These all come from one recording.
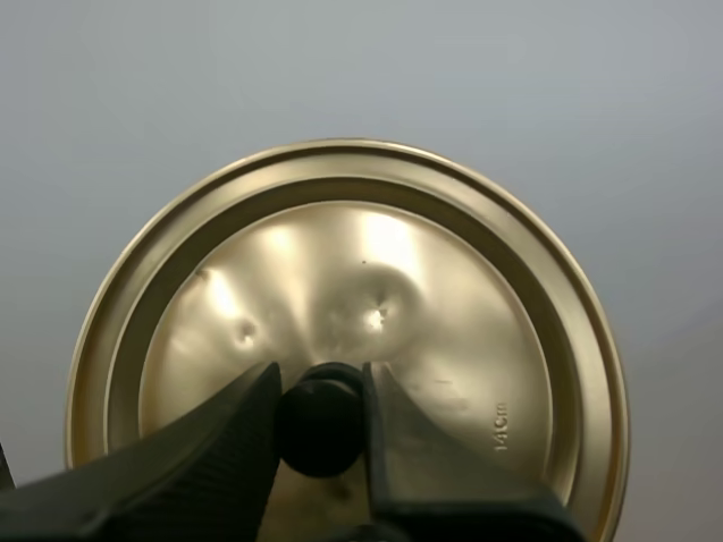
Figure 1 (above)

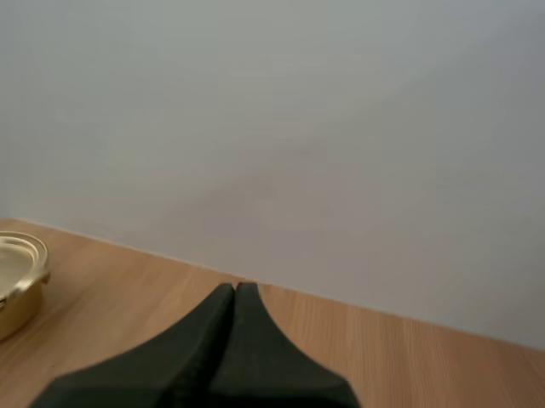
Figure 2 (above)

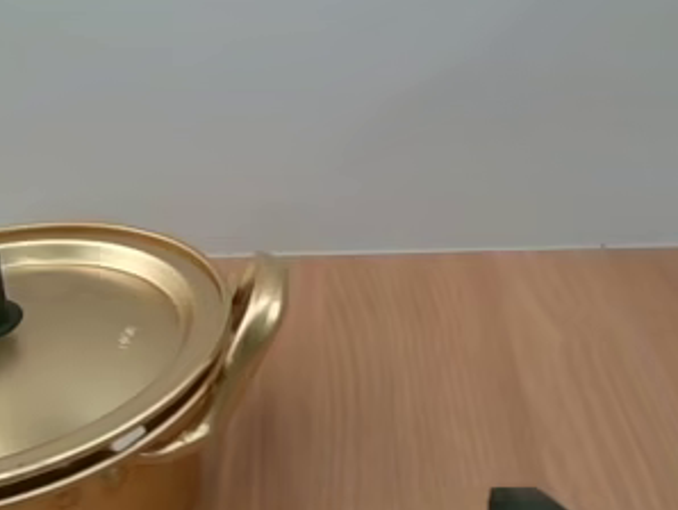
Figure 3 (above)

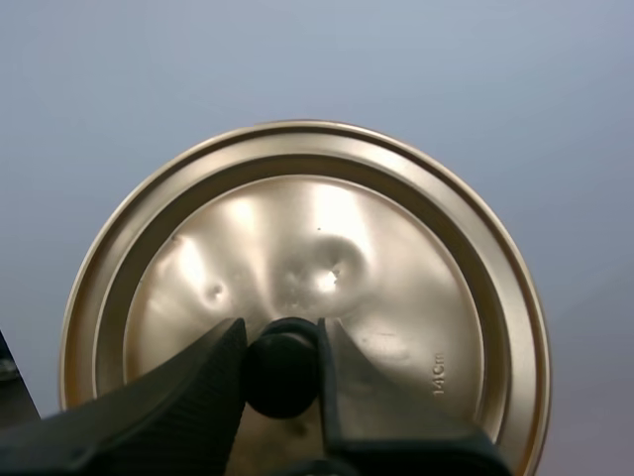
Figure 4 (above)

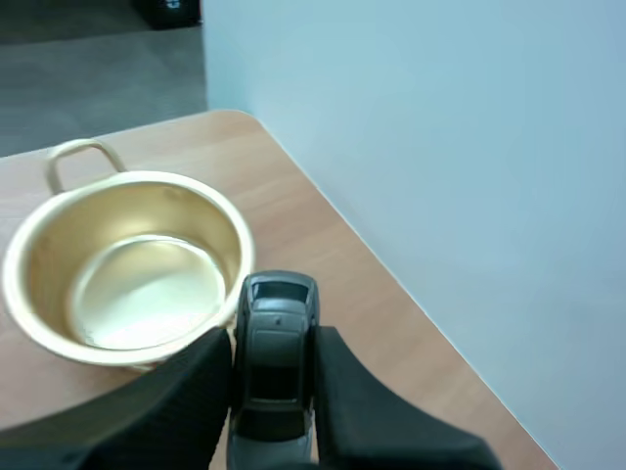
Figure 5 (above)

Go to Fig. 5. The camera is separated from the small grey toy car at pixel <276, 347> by 104mm.
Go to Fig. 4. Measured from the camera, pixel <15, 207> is 430mm away.
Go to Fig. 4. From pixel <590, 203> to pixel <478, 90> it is 184mm.
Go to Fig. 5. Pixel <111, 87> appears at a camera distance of 1432mm.
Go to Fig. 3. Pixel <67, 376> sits 257mm from the camera.
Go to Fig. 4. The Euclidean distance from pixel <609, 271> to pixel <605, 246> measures 32mm.
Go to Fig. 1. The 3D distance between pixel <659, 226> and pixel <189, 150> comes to 497mm.
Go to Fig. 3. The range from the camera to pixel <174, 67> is 453mm.
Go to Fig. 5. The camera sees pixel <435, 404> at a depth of 316mm.
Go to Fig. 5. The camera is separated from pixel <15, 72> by 1380mm.
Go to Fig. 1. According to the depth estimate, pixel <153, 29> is 431mm from the camera.
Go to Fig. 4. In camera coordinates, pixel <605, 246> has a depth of 442mm.
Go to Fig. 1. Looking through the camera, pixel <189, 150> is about 443mm away.
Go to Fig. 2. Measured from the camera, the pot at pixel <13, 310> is 378mm away.
